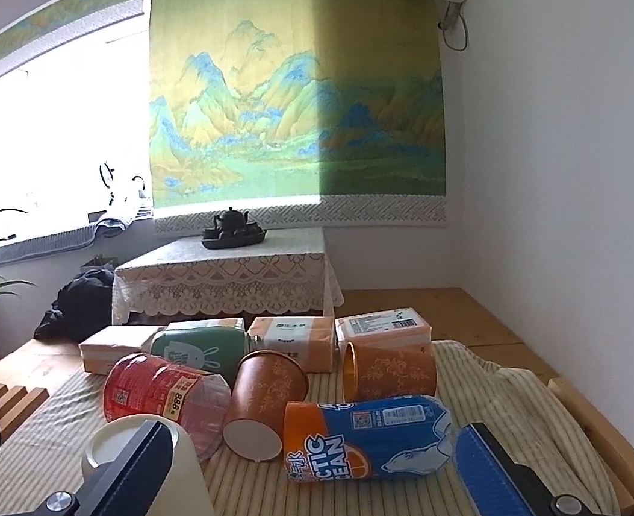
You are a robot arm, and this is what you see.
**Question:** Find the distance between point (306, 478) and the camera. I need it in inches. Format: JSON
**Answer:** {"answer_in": 9.4}

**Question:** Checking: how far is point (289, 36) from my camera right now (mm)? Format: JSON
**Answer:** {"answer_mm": 1597}

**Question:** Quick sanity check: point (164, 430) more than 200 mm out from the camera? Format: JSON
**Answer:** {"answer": false}

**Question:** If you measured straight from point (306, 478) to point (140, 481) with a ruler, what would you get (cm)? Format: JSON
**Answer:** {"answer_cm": 19.9}

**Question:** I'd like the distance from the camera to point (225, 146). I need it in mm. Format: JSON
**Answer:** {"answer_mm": 1716}

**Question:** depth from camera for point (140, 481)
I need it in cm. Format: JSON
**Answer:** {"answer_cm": 7.5}

